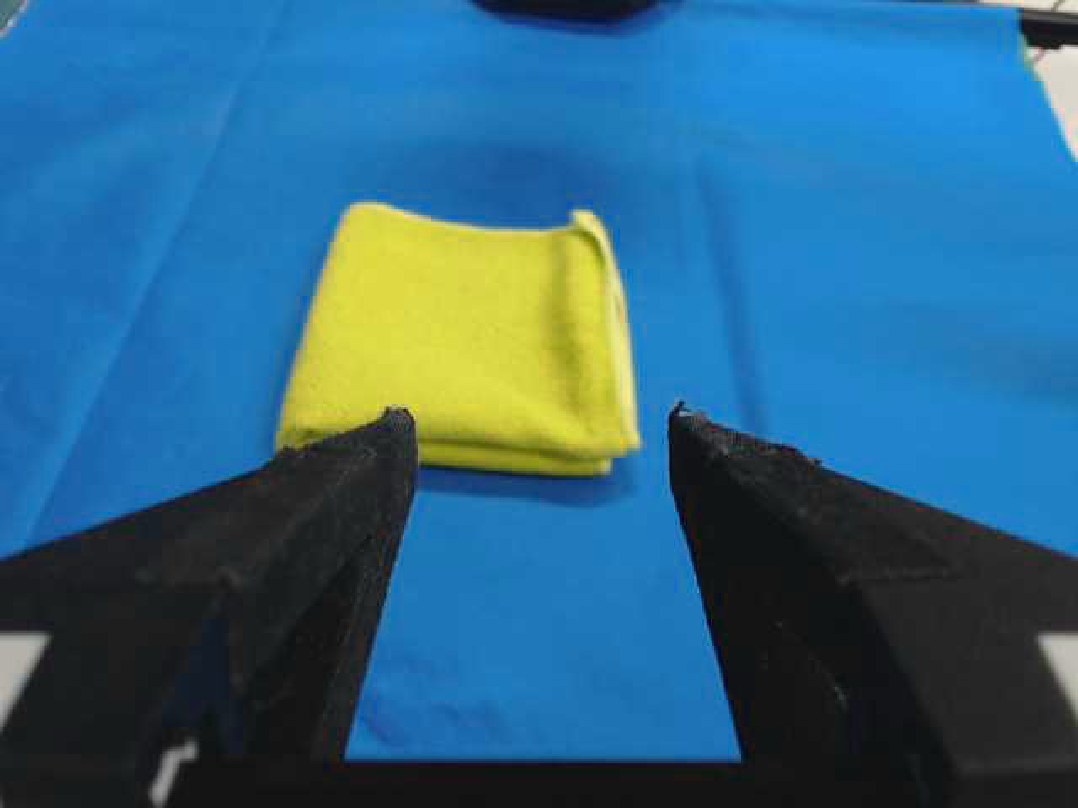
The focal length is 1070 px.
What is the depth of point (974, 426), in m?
0.49
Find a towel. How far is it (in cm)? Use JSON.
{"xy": [492, 332], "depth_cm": 48.1}
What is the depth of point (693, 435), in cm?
14.8
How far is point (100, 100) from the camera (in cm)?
64.6
